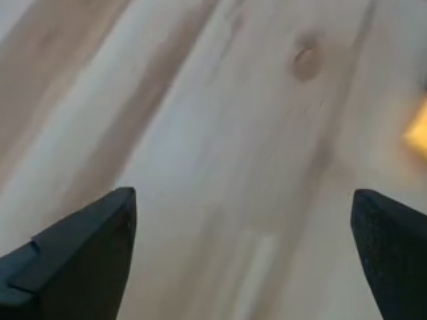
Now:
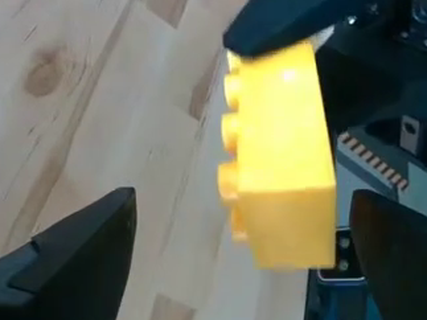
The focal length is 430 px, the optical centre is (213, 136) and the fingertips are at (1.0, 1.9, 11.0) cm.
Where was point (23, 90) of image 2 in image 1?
[291, 76]
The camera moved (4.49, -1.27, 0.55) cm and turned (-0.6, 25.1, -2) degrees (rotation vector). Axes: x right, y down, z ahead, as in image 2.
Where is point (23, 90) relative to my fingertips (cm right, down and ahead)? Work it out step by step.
In image 1: (291, 76)
Lens distortion: small
Without the rotation = (291, 76) rotated by (0.6, -25.1, 2) degrees = (101, 70)
Parallax in x = 101 − 23 = 78 px
Pixels from centre = 101 − 213 = -112 px
Depth = (focal length × move right − pixels from centre × move ahead) / parallax = (430 × 4.49 − (-112) × 0.55) / 78 = (1930.7 − (-61.6)) / 78 = 1992.3 / 78 = 25.5 cm
Right of the camera = (x − centre x) × depth / focal length = (23 − 213) × 25.5 / 430 = -11.3 cm
Down from the camera = (y − centre y) × depth / focal length = (90 − 136) × 25.5 / 430 = -2.7 cm
Offset = (right, down, depth) − fingertips = (-11.3, -2.7, 25.5) − (1.0, 1.9, 11.0) = (-12.3, -4.6, 14.5) cm
Would the fingertips close on that exact spot? no
